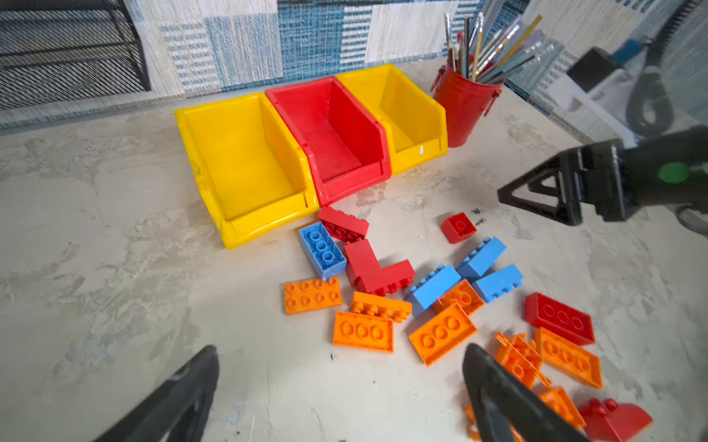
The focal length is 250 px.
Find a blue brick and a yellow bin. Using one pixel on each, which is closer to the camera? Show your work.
Blue brick: pixel (325, 256), depth ≈ 29.7 cm
Yellow bin: pixel (244, 152), depth ≈ 39.2 cm
Compare the depths: 29.7 < 39.2
Answer: blue brick
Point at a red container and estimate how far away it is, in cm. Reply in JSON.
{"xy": [340, 135], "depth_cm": 43.2}
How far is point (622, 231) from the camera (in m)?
0.404
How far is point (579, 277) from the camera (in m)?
0.348
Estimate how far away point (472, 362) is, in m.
0.091
